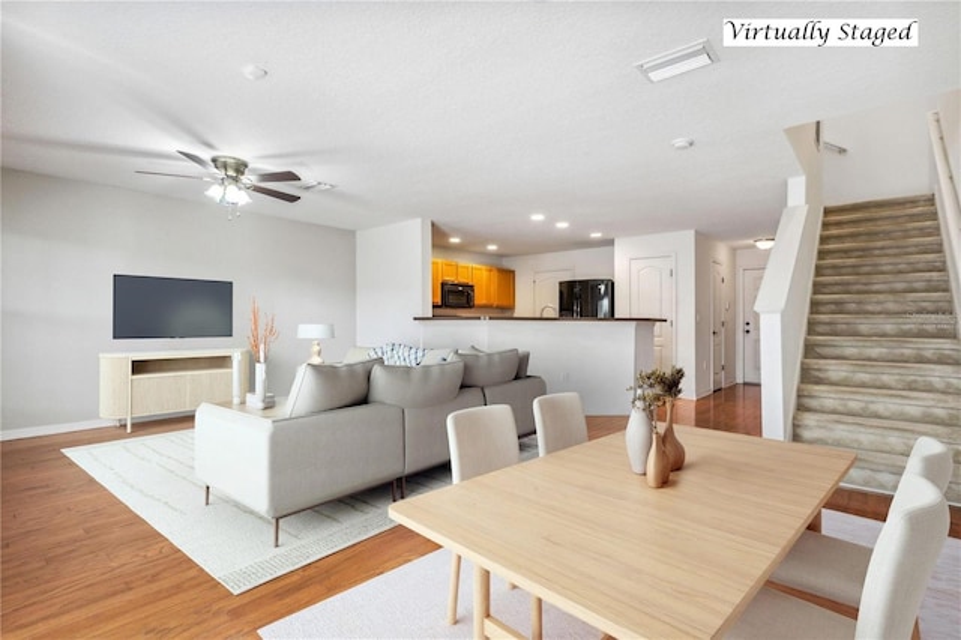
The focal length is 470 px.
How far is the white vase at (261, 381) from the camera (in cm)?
332.6
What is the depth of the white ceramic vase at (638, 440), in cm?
159.2
